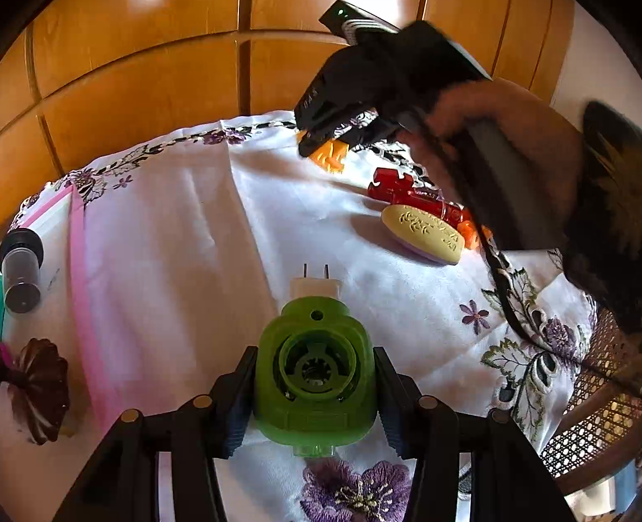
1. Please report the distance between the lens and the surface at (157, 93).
0.294 m
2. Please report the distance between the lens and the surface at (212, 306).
0.142 m
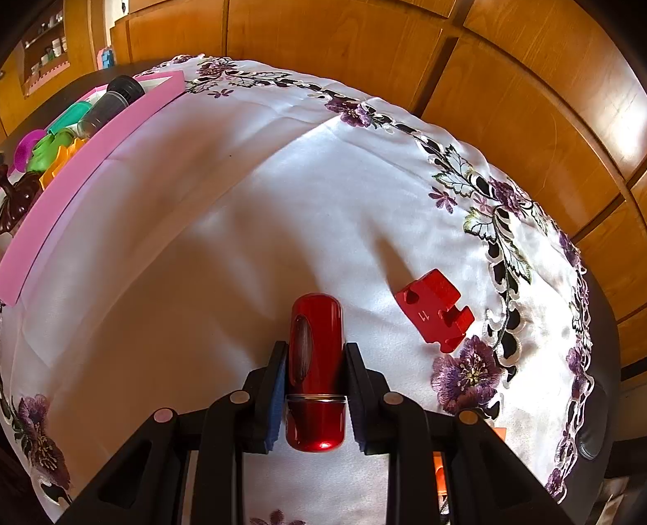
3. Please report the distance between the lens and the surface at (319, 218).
0.161 m
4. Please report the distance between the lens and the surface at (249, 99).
0.223 m
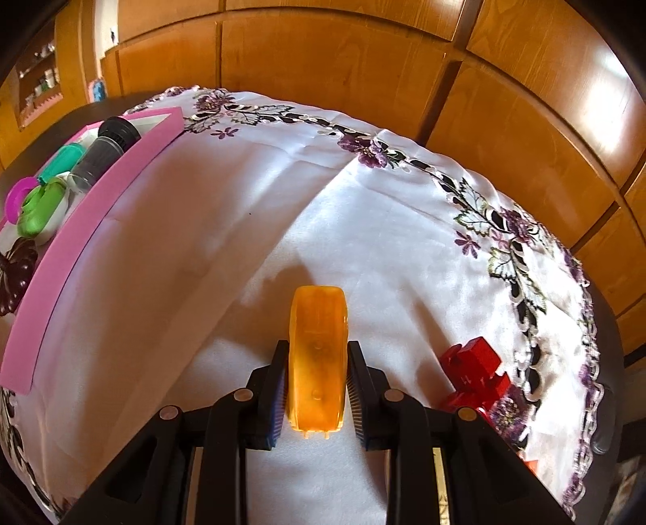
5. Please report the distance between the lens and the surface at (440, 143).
0.301 m
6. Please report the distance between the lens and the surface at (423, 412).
0.066 m
